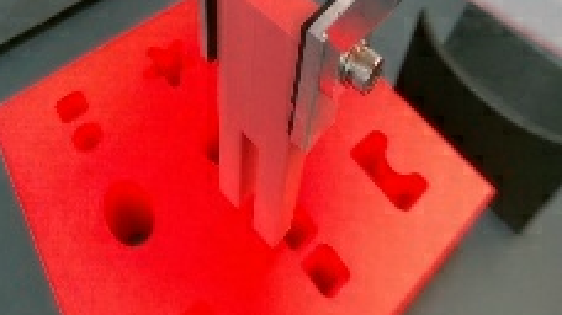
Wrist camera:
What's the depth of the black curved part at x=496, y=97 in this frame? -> 0.324 m
